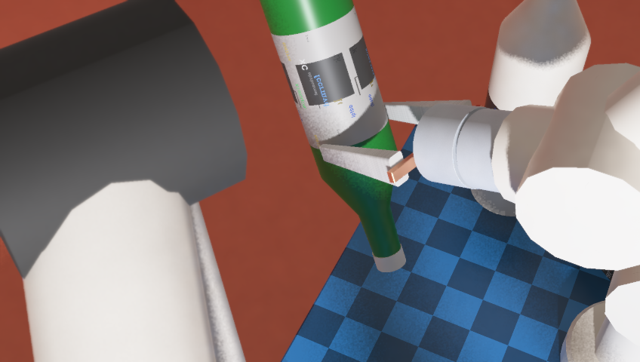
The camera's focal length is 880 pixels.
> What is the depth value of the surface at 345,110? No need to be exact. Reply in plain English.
The surface at 345,110 appears at a camera distance of 764 millimeters.
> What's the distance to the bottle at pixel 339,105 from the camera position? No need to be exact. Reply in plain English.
The range from the camera to the bottle at pixel 339,105 is 762 millimeters.
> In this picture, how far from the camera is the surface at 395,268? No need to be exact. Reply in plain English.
The surface at 395,268 sits 862 millimeters from the camera.
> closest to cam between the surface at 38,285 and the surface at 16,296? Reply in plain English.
Comparing how far the surface at 38,285 and the surface at 16,296 are from the camera, the nearer is the surface at 38,285.
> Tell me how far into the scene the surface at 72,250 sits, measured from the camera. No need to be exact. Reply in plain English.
The surface at 72,250 has a depth from the camera of 293 millimeters.
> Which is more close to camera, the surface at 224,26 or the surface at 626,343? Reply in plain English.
Measured from the camera, the closer of the surface at 224,26 and the surface at 626,343 is the surface at 626,343.
